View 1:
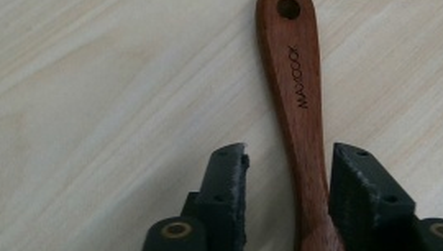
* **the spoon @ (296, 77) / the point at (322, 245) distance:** 62 mm
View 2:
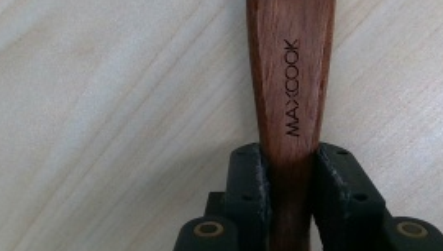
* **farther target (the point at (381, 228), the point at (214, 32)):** the point at (214, 32)
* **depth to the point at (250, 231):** 72 mm
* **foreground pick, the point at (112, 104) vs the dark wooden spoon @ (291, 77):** the dark wooden spoon @ (291, 77)
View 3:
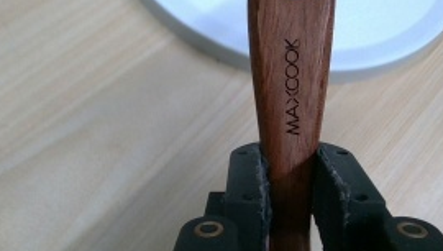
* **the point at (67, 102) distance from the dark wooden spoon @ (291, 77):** 114 mm
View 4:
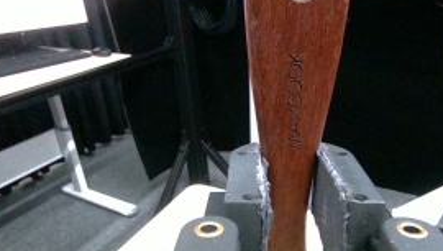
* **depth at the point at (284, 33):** 83 mm
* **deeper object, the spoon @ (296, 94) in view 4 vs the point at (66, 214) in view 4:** the point at (66, 214) in view 4
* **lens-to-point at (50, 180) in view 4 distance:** 2102 mm
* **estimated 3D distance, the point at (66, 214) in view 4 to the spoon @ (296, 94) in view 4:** 1932 mm
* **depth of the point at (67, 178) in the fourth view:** 2122 mm
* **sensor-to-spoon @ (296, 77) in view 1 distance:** 134 mm
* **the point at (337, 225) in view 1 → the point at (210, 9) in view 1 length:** 103 mm
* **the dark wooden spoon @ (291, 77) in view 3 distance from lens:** 87 mm
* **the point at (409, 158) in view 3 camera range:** 166 mm
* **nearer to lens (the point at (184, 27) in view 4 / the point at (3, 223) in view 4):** the point at (184, 27) in view 4
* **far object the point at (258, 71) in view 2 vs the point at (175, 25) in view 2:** the point at (175, 25) in view 2
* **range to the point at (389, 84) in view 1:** 143 mm
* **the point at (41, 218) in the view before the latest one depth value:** 145 mm
